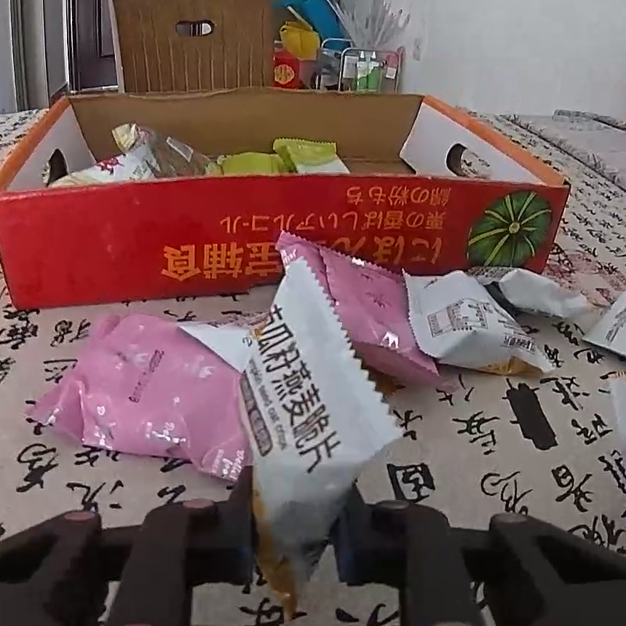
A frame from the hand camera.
- the red box observed depth (inches): 10.2
- true length of the white snack packet at column 458, row 324 (inches): 2.7
- the white snack packet at column 458, row 324 camera range (inches): 9.1
- straight-line distance the red box at column 175, row 235 to the white snack packet at column 458, row 324 (inches): 5.5
